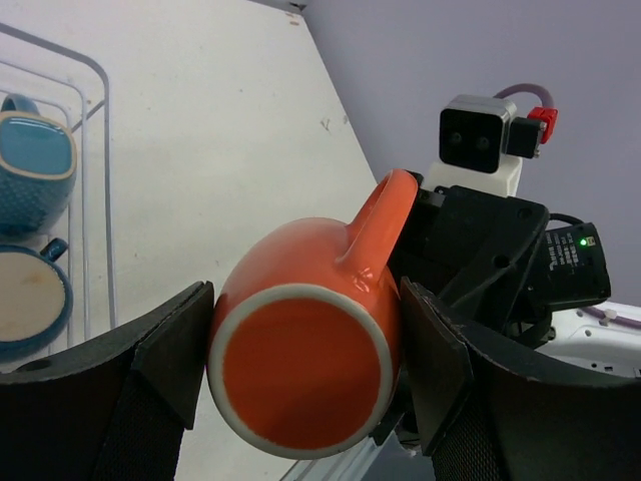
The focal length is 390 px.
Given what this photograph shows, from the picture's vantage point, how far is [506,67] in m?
0.70

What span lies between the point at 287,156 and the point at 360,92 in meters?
0.32

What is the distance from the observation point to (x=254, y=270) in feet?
0.41

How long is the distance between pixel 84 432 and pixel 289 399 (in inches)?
2.53

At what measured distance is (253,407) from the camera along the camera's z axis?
121mm

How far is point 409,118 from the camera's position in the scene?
82.6cm

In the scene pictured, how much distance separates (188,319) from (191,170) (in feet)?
1.40

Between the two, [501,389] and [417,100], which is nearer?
[501,389]

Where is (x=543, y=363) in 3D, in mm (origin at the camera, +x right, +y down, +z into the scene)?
(39, 22, 70)

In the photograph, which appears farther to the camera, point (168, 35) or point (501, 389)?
point (168, 35)

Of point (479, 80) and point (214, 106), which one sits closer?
point (214, 106)

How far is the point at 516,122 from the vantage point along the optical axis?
232 mm

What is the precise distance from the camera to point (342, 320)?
11.6 centimetres

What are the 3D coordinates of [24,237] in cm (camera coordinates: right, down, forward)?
(-25.3, -0.5, 32.3)

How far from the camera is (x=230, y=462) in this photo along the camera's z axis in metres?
0.42

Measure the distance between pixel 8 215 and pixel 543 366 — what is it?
0.35 metres

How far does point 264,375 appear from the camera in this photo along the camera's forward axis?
120 mm
